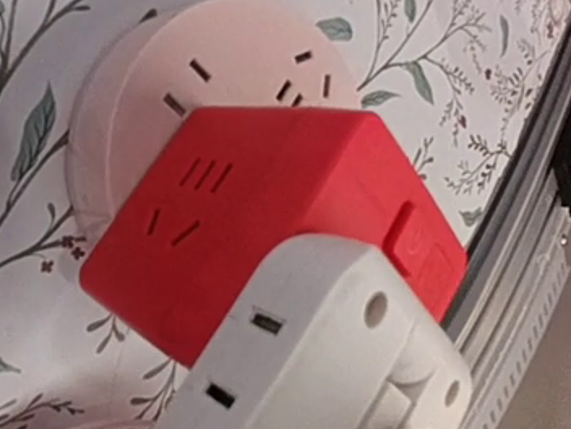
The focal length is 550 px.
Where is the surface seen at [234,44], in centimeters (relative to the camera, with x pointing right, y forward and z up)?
(-1.4, 15.3, 4.9)

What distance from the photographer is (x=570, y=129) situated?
0.408 meters

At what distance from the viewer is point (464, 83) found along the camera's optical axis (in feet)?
0.973

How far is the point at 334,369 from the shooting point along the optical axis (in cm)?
8.2

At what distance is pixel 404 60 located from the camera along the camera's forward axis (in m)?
0.255

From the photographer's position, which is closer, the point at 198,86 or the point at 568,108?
the point at 198,86

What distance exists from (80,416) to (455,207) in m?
0.222

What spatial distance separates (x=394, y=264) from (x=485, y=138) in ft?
0.764

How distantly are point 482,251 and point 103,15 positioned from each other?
26.7 centimetres

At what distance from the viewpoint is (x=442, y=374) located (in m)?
0.104

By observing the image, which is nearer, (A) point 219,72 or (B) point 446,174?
(A) point 219,72

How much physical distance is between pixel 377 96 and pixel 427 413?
0.168 metres

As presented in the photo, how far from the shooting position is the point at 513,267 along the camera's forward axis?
1.198ft

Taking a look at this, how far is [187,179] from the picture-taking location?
127 mm

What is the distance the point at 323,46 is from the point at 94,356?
12.6cm

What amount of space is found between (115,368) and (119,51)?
0.101 m

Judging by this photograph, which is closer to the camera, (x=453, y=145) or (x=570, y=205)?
(x=453, y=145)

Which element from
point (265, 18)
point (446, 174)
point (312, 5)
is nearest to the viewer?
point (265, 18)

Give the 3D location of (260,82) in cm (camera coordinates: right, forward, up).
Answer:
(-0.7, 16.1, 3.9)

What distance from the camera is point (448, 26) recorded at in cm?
28.1

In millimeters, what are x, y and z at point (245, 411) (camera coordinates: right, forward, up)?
(-5, 74, -28)

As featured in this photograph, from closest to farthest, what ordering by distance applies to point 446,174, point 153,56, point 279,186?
point 279,186 → point 153,56 → point 446,174

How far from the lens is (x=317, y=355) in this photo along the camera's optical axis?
3.13 inches
